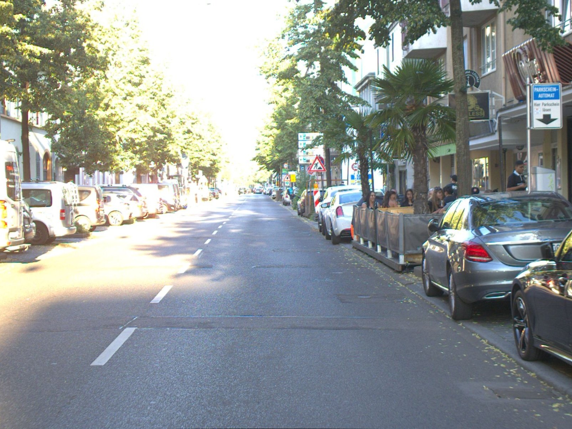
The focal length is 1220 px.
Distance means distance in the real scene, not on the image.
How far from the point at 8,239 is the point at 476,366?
15.5 metres

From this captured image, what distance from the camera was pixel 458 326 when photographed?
1424 cm

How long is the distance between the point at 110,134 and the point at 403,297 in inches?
1561

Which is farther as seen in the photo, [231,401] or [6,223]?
[6,223]

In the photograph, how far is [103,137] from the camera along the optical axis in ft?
217

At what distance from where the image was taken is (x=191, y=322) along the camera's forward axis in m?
14.4

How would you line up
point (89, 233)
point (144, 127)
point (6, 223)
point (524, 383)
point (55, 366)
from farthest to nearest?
point (144, 127), point (89, 233), point (6, 223), point (55, 366), point (524, 383)

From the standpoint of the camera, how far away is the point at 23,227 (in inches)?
991

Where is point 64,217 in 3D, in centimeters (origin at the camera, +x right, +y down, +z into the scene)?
(-642, 8, 3547)

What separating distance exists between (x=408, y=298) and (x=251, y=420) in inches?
383

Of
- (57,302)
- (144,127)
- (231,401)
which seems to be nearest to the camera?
(231,401)

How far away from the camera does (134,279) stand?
21622 mm

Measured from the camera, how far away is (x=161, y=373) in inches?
409

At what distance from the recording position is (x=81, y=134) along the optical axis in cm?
6675

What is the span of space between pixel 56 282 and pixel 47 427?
13.2 meters

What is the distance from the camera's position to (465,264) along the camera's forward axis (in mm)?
13816

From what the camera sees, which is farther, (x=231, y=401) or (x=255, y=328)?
(x=255, y=328)

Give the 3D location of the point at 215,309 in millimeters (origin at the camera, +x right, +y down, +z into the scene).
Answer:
(-921, 1233, 15932)

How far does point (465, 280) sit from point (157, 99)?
5389 centimetres

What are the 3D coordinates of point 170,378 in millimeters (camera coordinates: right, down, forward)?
(-948, 1336, 10072)

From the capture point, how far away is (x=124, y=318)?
1484cm

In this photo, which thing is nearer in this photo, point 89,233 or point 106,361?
point 106,361

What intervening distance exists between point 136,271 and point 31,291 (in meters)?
4.10
